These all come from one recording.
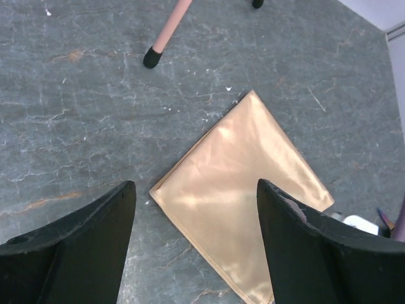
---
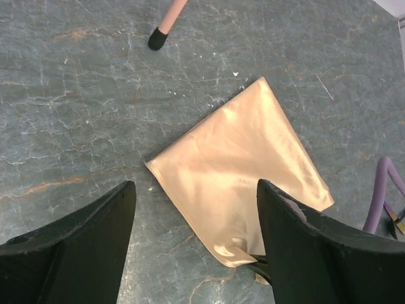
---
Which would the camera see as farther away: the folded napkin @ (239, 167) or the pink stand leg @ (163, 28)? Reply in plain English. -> The folded napkin is farther.
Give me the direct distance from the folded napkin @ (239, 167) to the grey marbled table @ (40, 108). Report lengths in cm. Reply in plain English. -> Looks like 27 cm.
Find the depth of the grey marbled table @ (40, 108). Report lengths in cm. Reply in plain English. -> It's 28 cm away.
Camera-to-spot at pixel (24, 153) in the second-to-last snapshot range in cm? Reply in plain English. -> That's 28 cm.
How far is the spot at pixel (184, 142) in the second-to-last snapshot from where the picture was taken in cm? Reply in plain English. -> Somewhere near 39 cm.
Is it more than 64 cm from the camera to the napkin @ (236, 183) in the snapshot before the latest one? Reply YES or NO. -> NO
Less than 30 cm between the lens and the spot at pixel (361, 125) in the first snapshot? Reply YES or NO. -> NO
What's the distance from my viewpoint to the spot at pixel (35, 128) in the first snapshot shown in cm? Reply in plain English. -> 29 cm.
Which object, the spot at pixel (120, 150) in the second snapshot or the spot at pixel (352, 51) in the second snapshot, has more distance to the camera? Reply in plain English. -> The spot at pixel (352, 51) in the second snapshot is the farther one.
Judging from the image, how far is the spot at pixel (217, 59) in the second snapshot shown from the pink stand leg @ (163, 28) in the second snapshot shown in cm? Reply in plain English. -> I'd say 11 cm.
